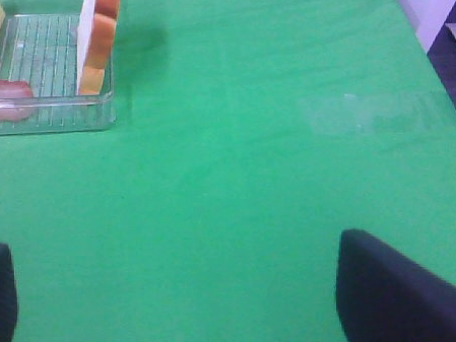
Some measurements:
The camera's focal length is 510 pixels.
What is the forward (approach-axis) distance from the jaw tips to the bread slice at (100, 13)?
approx. 31.1 cm
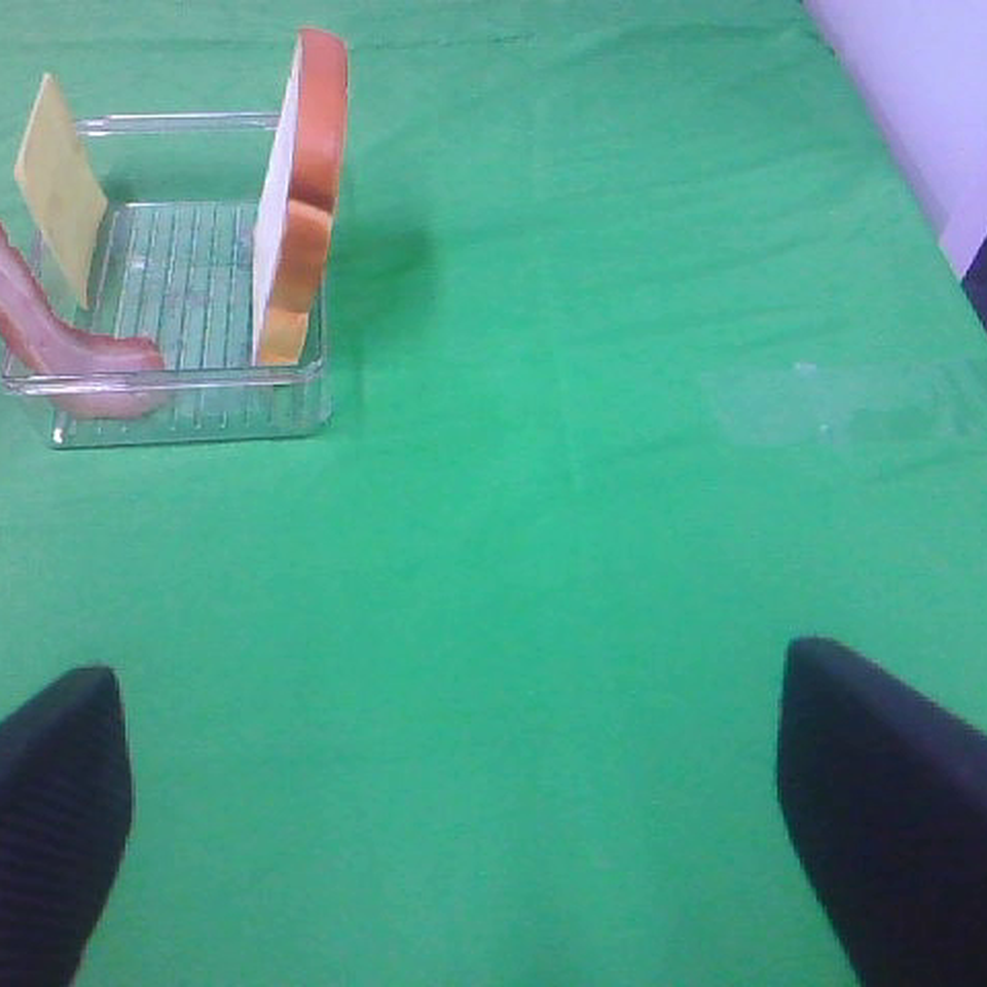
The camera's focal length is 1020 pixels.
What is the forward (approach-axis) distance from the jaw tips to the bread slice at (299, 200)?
approx. 31.1 cm
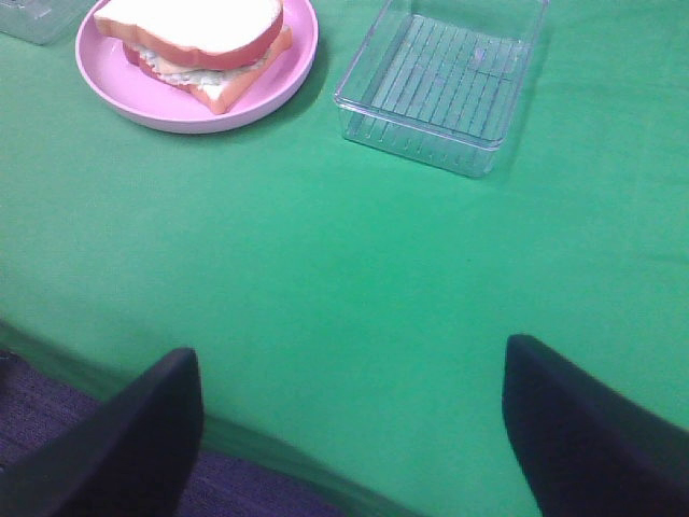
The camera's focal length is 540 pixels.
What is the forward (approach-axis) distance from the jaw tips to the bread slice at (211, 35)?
approx. 36.0 cm
